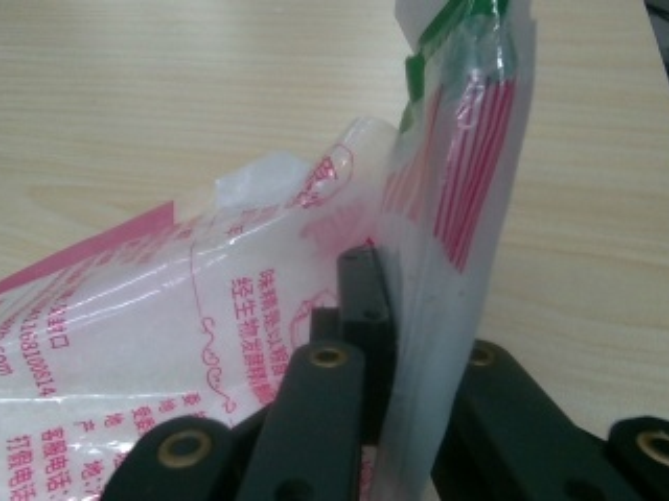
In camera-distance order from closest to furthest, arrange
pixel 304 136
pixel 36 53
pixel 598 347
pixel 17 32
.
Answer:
pixel 598 347 < pixel 304 136 < pixel 36 53 < pixel 17 32

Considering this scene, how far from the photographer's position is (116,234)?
194 mm

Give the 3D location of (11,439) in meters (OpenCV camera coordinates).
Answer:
(-0.099, 0.058, 0.138)

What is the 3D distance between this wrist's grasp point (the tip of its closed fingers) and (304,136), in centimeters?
12.9

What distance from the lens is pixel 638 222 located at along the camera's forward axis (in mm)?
167

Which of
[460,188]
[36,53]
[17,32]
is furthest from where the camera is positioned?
[17,32]

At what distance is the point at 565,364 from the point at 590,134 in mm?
116

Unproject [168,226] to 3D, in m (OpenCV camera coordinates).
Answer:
(-0.071, -0.010, 0.194)

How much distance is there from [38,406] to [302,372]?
125mm

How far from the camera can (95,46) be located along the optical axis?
31.8 centimetres

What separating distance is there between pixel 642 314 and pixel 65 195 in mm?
242

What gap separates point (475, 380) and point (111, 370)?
134 mm

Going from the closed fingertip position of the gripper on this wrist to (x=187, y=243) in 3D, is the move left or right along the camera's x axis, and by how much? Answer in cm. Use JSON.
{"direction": "left", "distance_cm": 6.6}

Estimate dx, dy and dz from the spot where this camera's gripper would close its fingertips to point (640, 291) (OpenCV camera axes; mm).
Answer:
(93, 7, 37)

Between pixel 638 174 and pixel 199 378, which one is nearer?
pixel 199 378

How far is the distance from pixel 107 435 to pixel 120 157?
0.143m

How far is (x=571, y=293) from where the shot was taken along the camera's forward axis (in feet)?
0.498

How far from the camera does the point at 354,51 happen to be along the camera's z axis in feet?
0.889

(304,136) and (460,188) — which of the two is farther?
(304,136)

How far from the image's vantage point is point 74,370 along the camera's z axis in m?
0.155

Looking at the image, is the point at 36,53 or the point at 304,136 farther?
the point at 36,53

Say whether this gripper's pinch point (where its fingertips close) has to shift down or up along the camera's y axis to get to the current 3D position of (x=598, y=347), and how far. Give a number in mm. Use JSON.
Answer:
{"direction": "down", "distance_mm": 23}

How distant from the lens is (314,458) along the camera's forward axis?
5.1cm

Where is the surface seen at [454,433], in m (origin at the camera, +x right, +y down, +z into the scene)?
(0.018, 0.027, 0.067)

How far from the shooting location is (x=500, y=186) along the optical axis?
2.40 inches

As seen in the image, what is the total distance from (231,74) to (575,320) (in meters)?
0.227

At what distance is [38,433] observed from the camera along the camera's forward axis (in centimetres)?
14.0
